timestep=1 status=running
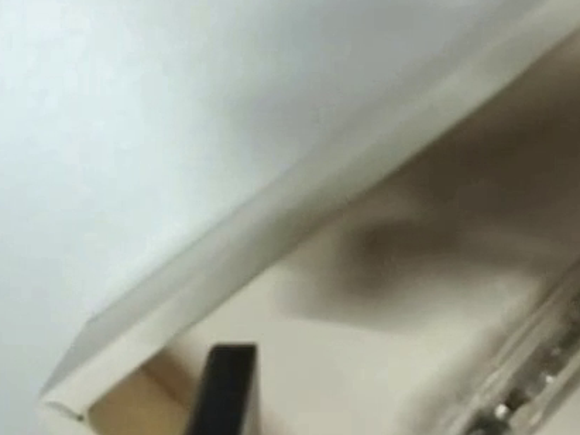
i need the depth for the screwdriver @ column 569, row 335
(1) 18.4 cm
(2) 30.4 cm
1
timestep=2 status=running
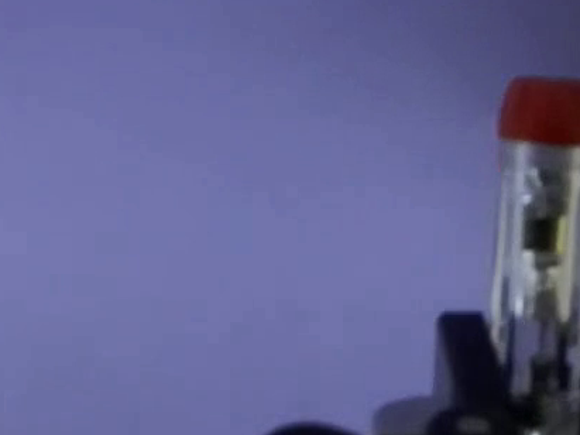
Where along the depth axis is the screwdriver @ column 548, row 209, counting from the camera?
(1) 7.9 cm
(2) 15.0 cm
2
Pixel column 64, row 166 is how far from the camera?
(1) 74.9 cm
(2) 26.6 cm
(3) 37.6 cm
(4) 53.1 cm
2
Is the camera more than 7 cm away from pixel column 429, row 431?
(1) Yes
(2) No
1
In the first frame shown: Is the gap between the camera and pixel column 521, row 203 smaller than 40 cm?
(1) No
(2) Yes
2
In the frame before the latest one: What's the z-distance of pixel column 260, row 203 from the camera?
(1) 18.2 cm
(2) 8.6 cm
1
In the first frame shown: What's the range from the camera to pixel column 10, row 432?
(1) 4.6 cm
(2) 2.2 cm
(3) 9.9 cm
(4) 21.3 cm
4
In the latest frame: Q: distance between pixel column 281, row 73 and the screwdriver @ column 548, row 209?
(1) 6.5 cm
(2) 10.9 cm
2
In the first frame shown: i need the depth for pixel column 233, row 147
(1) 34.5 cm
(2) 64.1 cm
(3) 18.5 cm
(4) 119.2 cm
3
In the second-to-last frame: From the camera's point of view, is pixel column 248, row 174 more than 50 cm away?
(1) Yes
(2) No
2
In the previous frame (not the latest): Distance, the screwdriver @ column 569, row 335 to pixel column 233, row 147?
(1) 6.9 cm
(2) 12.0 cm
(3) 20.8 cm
1
